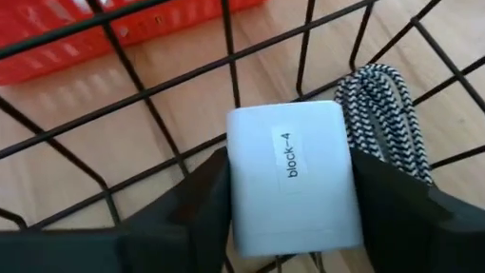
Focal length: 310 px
Looking at the white plug block @ 295,196, how wide is it in cm?
That'd be about 3 centimeters.
